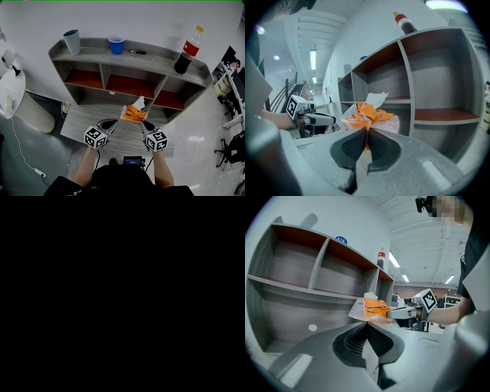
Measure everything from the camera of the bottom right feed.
Operator: Is the pack located at column 372, row 310 located more distant from the camera compared to the surface at column 407, row 263? Yes or no?
Robot: no
Operator: Could you estimate how far the surface at column 354, row 302 is from the camera, in inches? Round it.
Robot: 16 inches
Operator: Find the depth of the surface at column 348, row 283. Report lengths in inches. Round it.
Robot: 14 inches
Operator: Estimate how far the surface at column 407, row 263 lies from the pack located at column 372, row 310 in the physical scene. Report lengths in inches. Round it.
Robot: 129 inches
